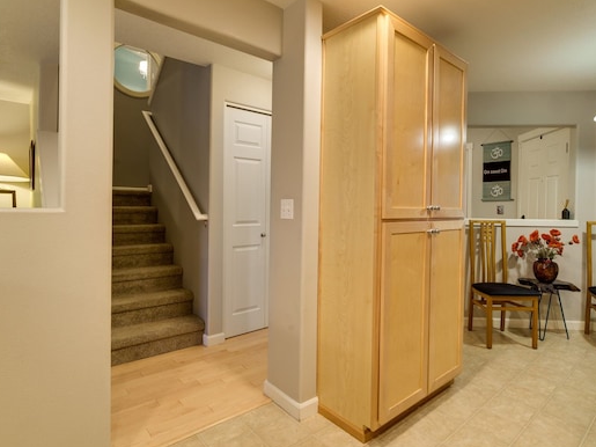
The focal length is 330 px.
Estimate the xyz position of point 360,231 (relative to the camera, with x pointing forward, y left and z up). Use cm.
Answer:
(168, -32, -4)

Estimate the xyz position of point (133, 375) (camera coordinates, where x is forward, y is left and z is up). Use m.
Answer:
(2.38, 1.16, -1.08)

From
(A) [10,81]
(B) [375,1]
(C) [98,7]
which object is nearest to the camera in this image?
(C) [98,7]

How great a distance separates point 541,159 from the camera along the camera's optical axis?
3.89 meters

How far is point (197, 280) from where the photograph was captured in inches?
119

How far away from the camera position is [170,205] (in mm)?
3586

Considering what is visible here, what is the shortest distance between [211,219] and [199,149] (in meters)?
0.67

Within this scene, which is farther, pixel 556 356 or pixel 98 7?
pixel 556 356

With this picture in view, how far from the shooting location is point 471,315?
3212mm

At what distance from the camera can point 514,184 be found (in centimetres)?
434

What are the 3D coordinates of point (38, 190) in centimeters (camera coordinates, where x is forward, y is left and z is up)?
(291, 225, 29)

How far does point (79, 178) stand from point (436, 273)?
1878mm

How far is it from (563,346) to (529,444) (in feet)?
5.48

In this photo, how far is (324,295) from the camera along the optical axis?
6.22ft

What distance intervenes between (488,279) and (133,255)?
3.49m

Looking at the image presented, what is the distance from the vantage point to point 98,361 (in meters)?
1.45

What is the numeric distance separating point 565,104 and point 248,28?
3.32m

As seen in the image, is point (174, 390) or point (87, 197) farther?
point (174, 390)

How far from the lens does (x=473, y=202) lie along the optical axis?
469 centimetres

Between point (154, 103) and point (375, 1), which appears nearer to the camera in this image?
point (375, 1)

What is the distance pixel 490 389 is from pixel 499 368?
0.37 metres

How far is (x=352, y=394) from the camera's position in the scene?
5.67ft

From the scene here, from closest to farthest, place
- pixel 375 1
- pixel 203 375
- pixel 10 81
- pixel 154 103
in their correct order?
pixel 375 1
pixel 203 375
pixel 10 81
pixel 154 103
